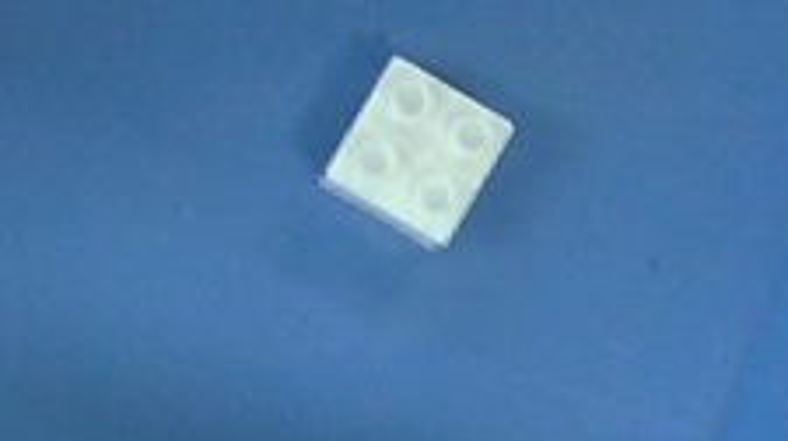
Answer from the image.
### Edge to edge, how wide is the white block at 425,141? Reply in plain English.
Probably around 3.4 cm.

### what depth is the white block at 425,141 at
Reply in plain English.
Somewhere near 38.4 cm.

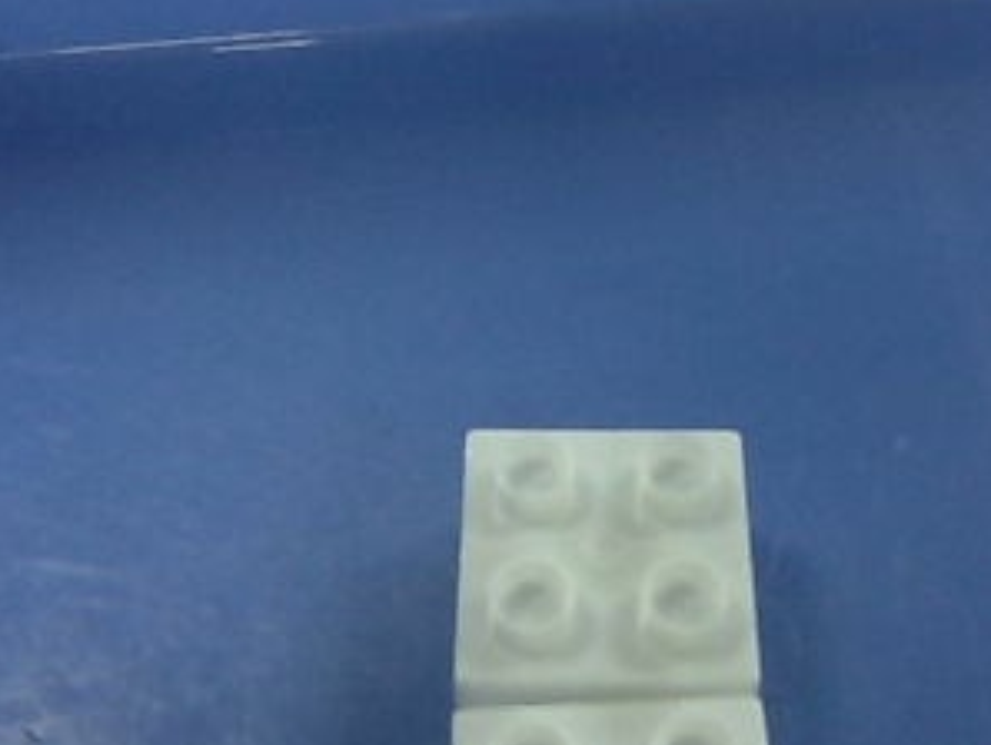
### Edge to edge, how wide is the block at 606,540? Reply in plain English.
Probably around 3.2 cm.

### what depth is the block at 606,540 at
Reply in plain English.
Somewhere near 16.9 cm.

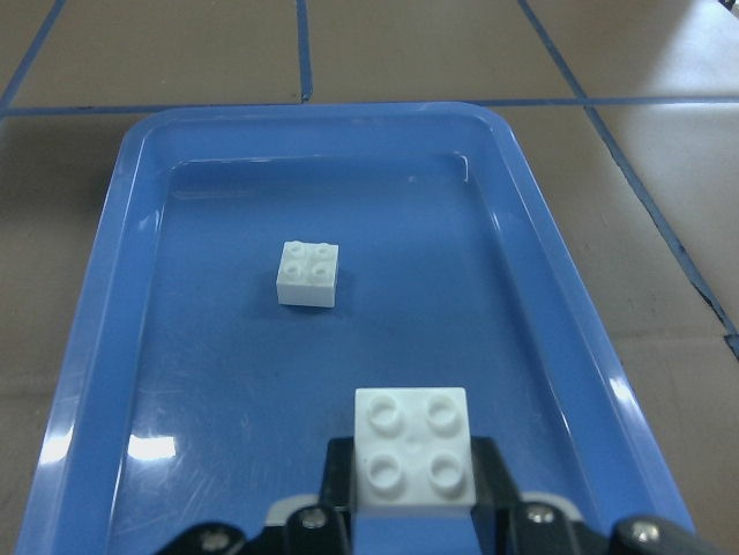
### what depth is the tray at 203,393 at
Reply in plain English.
Somewhere near 27.2 cm.

